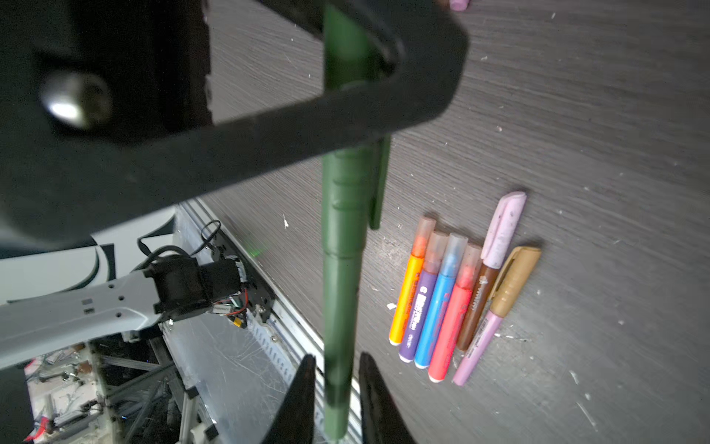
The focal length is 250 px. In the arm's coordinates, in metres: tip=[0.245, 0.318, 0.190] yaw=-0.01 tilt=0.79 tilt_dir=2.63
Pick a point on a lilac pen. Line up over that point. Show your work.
Lilac pen: at (437, 239)
Spot straight below the gripper: (337, 366)
Error right in the picture ≈ -0.019 m, after correcting for the viewing angle (in raw pixels, the point is right of the landing spot)
Error up in the picture ≈ 0.022 m
Picture right, in the arm's axes = (cos(yaw), sin(yaw)) = (cos(-0.01), sin(-0.01)) = (1.000, -0.010)
Picture up, in the arm's axes = (-sin(yaw), cos(yaw)) = (0.010, 1.000)
Move = error right × picture right + error up × picture up = -0.019 × (1.000, -0.010) + 0.022 × (0.010, 1.000) = (-0.019, 0.022) m
Target = tip + move = (0.245, 0.318) + (-0.019, 0.022) = (0.226, 0.340) m
Distance to move = √((-0.019)² + 0.022²) = 0.029 m
Lined up to begin with (within 0.02 m)? 0.029 ≥ 0.02, so no
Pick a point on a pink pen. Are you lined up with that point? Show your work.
Pink pen: at (523, 256)
Spot straight below the gripper: (337, 366)
Error right in the picture ≈ 0.044 m
Error up in the picture ≈ 0.016 m
Picture right, in the arm's axes = (cos(yaw), sin(yaw)) = (cos(-0.01), sin(-0.01)) = (1.000, -0.010)
Picture up, in the arm's axes = (-sin(yaw), cos(yaw)) = (0.010, 1.000)
Move = error right × picture right + error up × picture up = 0.044 × (1.000, -0.010) + 0.016 × (0.010, 1.000) = (0.044, 0.016) m
Target = tip + move = (0.245, 0.318) + (0.044, 0.016) = (0.289, 0.334) m
Distance to move = √(0.044² + 0.016²) = 0.047 m
Lined up (within 0.02 m)? 0.047 ≥ 0.02, so no
